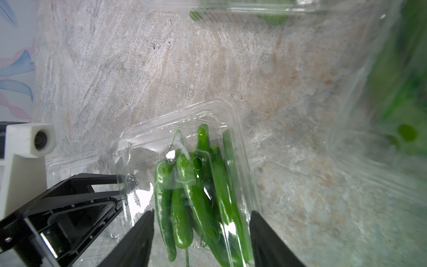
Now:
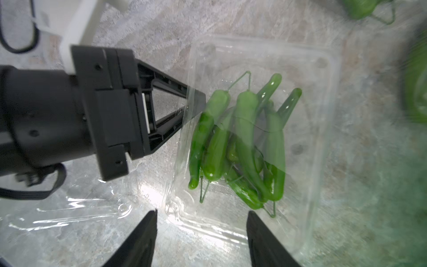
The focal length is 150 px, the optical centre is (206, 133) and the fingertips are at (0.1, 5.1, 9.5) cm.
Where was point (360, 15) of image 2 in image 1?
[278, 20]
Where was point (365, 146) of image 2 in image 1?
[329, 187]
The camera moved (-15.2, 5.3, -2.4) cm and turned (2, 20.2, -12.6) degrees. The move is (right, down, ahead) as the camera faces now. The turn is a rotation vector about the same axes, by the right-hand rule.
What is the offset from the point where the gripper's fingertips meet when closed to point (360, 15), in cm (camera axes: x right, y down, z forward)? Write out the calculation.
Same point in image 1: (278, 20)
Lens distortion: small
Corrected for the turn = (278, 20) rotated by (-2, -20.2, 12.6) degrees = (238, 51)
Parallax in x = 238 - 360 = -122 px
Pixels from centre = 238 - 206 = 32 px
Depth = (focal length * move right - pixels from centre * move ahead) / parallax = (150 * (-15.2) - 32 * (-2.4)) / (-122) = (-2280 - (-76.8)) / (-122) = -2203.2 / (-122) = 18.1 cm
Right of the camera ≈ 18.7 cm
Down from the camera ≈ -13.3 cm
From the fingertips = (right, down, depth) - fingertips = (18.7, -13.3, 18.1) - (0.1, 5.1, 9.5) = (18.6, -18.4, 8.6) cm
Would closing now pinch that exact spot? no
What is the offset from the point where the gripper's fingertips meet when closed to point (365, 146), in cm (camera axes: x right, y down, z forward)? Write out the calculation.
Same point in image 1: (329, 187)
Lens distortion: small
Corrected for the turn = (329, 187) rotated by (-2, -20.2, 12.6) degrees = (248, 199)
Parallax in x = 248 - 365 = -117 px
Pixels from centre = 248 - 206 = 42 px
Depth = (focal length * move right - pixels from centre * move ahead) / parallax = (150 * (-15.2) - 42 * (-2.4)) / (-117) = (-2280 - (-100.8)) / (-117) = -2179.2 / (-117) = 18.6 cm
Right of the camera ≈ 19.9 cm
Down from the camera ≈ 1.5 cm
From the fingertips = (right, down, depth) - fingertips = (19.9, 1.5, 18.6) - (0.1, 5.1, 9.5) = (19.8, -3.6, 9.1) cm
Would closing now pinch that exact spot? no
